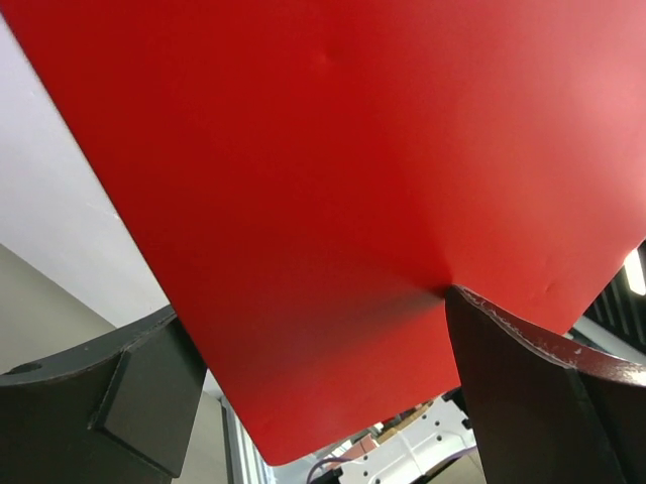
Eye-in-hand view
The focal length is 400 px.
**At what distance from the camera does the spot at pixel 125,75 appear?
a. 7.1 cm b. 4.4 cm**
a.

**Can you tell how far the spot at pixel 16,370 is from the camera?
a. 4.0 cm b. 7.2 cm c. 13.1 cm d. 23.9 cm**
b.

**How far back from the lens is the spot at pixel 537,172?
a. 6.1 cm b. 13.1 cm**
b.

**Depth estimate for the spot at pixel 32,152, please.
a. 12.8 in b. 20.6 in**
b.

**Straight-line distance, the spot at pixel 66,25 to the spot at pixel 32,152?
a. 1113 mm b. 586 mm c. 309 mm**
b.

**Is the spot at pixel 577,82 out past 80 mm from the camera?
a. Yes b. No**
a.

